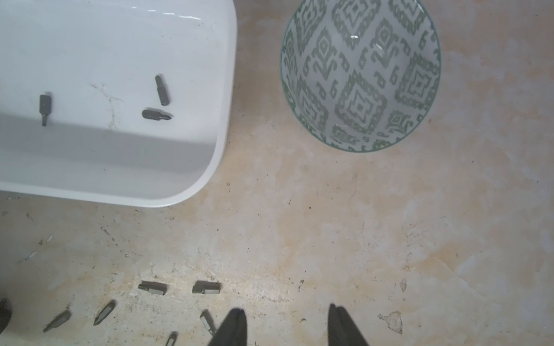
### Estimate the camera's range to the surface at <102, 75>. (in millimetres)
Its depth is about 228 millimetres.

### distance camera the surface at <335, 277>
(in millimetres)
Depth: 247 millimetres.

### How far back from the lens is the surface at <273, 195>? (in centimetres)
Approximately 24.0 centimetres.

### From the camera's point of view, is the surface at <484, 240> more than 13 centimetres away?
Yep.

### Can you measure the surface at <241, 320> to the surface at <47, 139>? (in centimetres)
Around 25.1 centimetres, point to point.

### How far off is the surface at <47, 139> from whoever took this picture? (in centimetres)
Around 23.2 centimetres.

